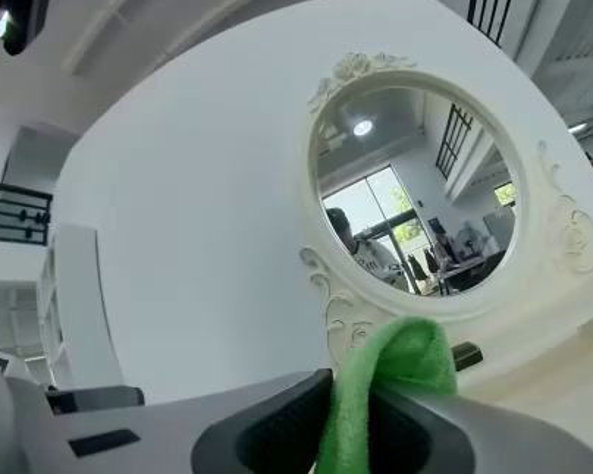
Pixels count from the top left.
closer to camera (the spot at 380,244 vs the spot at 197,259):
The spot at 380,244.
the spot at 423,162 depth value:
474 mm.
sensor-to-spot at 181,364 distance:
675 mm.
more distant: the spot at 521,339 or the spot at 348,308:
The spot at 348,308.
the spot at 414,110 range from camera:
494 mm.
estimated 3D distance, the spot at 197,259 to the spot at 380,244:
546 mm.
